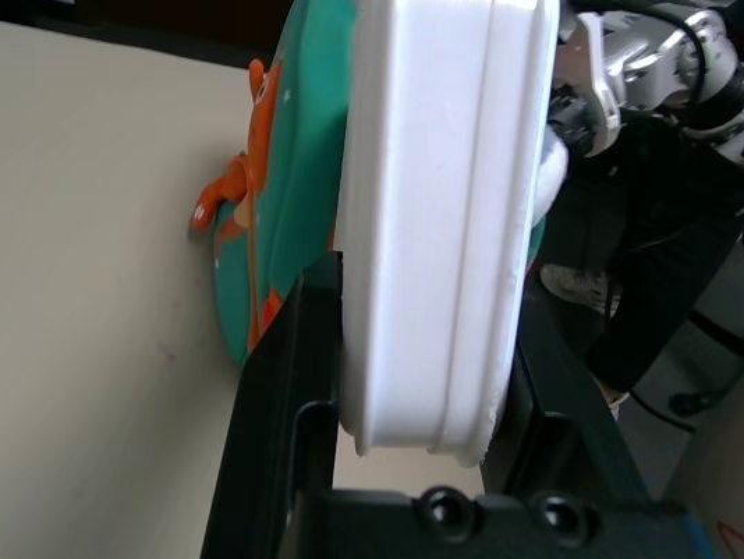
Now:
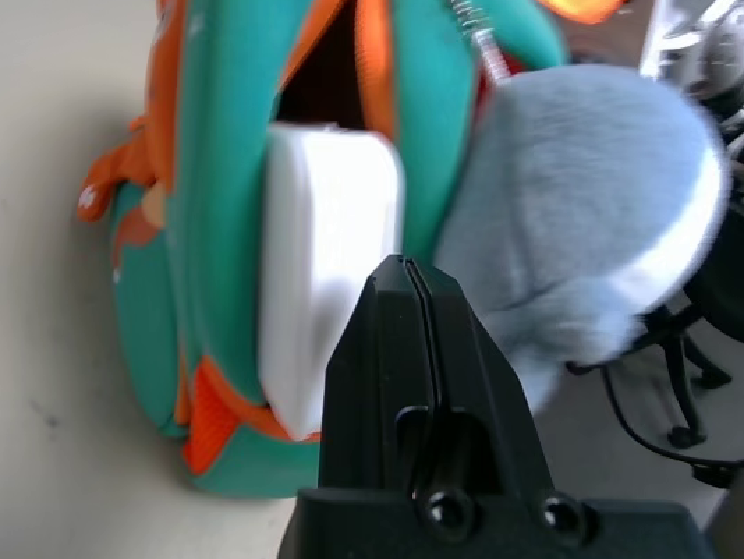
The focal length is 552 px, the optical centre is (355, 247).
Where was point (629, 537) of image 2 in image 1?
on the gripper
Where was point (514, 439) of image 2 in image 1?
on the gripper
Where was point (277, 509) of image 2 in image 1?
hidden
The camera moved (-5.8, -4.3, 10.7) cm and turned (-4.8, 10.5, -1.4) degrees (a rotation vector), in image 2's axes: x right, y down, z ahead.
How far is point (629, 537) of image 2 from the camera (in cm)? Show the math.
Match in image 1: it moves with the camera, so can't triangulate
Estimated depth ≈ 5.9 cm
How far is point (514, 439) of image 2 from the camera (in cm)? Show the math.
Match in image 1: it moves with the camera, so can't triangulate
Estimated depth ≈ 8.0 cm
